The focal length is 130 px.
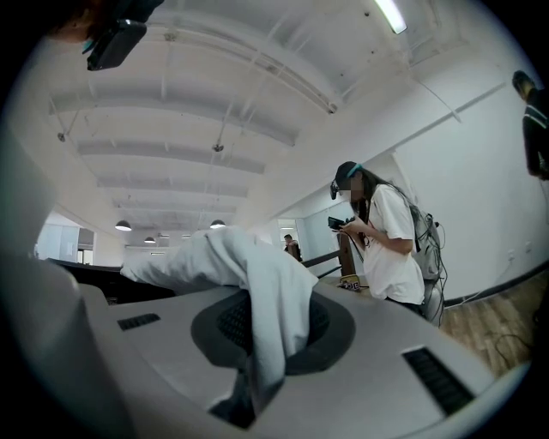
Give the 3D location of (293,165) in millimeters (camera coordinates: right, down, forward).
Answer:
(408, -1218, 3058)

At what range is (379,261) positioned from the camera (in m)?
0.552

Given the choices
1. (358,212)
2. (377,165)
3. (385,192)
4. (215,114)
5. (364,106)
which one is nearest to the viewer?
(385,192)

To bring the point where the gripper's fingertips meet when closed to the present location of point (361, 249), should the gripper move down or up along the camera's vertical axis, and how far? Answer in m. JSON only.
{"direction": "down", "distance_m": 0.153}

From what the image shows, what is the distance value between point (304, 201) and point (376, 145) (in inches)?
74.77

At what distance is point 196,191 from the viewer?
13.596 feet

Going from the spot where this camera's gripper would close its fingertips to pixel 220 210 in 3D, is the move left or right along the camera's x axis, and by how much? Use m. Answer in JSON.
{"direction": "left", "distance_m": 2.720}

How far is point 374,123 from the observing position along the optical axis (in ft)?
4.745

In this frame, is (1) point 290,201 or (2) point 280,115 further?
(1) point 290,201

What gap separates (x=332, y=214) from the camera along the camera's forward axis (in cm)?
423.0

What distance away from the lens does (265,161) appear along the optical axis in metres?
3.857

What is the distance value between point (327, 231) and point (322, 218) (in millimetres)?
523

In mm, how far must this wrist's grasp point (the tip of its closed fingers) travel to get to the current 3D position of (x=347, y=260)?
2314

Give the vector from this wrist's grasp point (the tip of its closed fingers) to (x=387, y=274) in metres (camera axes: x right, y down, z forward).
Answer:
(0.546, 0.239, 0.382)

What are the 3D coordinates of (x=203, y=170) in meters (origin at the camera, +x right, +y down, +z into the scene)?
(-2.284, -1.407, 3.602)

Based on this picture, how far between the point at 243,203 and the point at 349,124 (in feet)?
16.010

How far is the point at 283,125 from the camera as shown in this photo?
8.529 feet

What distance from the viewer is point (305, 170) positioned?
2.732 metres

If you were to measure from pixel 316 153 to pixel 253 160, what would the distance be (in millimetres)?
2019

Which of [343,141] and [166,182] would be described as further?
[166,182]

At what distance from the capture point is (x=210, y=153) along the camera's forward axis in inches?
122.18

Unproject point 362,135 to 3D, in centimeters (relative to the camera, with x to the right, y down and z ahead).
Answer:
(134.9, -126.1, 164.7)

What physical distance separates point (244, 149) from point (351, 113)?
2.639m

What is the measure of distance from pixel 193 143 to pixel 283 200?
2.743 m

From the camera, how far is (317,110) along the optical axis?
2.196 meters

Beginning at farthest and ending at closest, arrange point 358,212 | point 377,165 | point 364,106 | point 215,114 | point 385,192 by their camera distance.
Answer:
point 377,165, point 215,114, point 364,106, point 358,212, point 385,192

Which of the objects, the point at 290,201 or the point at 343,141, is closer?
the point at 343,141
